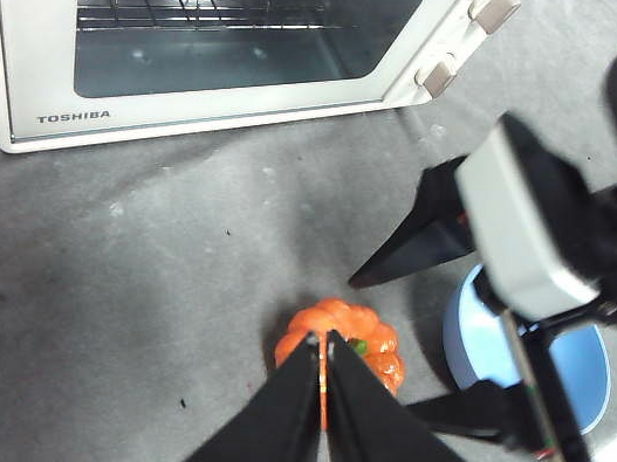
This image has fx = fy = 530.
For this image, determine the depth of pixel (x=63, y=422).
0.302m, roughly.

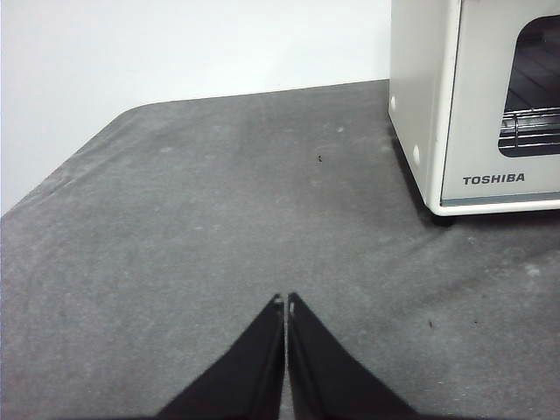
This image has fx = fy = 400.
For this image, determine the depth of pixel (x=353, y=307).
0.269m, roughly.

